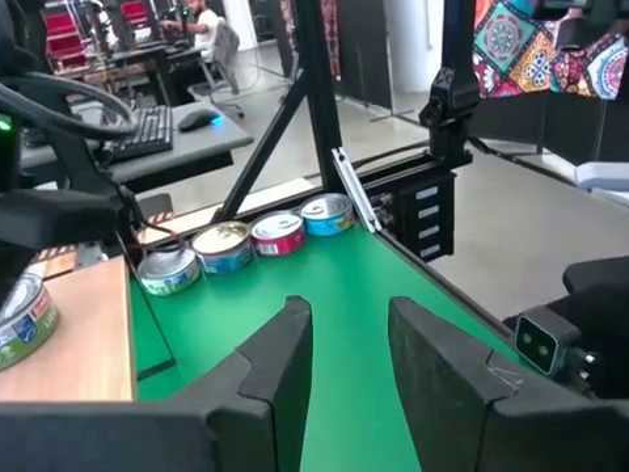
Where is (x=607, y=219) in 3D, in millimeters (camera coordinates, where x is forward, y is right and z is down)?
(1969, 1366, -77)

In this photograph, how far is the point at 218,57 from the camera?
13.147ft

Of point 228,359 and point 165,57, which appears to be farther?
point 165,57

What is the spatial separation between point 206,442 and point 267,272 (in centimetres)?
57.1

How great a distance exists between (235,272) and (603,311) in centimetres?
53.9

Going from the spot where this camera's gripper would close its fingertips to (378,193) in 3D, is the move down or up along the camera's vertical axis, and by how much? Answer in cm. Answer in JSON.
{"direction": "up", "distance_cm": 9.7}

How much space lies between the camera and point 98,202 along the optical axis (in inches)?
10.19

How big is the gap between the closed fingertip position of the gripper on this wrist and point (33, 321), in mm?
287

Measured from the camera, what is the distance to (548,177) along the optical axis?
7.939 ft

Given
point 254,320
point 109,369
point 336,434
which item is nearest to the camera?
point 109,369

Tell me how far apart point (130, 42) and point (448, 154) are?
11.129 ft

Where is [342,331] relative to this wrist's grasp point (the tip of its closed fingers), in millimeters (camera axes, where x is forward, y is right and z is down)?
(366, 22, 86)

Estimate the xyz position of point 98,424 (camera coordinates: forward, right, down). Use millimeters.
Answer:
(35, -18, 16)

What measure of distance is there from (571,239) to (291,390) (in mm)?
2147

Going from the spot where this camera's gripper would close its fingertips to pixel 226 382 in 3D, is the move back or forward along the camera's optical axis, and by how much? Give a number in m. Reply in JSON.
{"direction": "back", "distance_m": 0.047}

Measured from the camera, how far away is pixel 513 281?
5.623 ft

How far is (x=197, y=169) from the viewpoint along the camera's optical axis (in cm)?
98.4

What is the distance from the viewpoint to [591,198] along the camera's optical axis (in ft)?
7.059

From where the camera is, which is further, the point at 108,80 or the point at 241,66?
the point at 241,66

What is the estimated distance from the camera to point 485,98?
9.321 ft

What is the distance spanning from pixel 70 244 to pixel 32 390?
4.20 inches

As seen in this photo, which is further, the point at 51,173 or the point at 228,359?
the point at 51,173

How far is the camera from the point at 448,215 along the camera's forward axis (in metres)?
0.823

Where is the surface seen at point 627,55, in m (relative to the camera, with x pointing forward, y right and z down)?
(1.861, 1.375, -0.794)

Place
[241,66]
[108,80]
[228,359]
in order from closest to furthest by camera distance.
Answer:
[228,359]
[108,80]
[241,66]

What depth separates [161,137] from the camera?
100.3cm

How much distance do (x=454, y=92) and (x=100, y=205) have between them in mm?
633
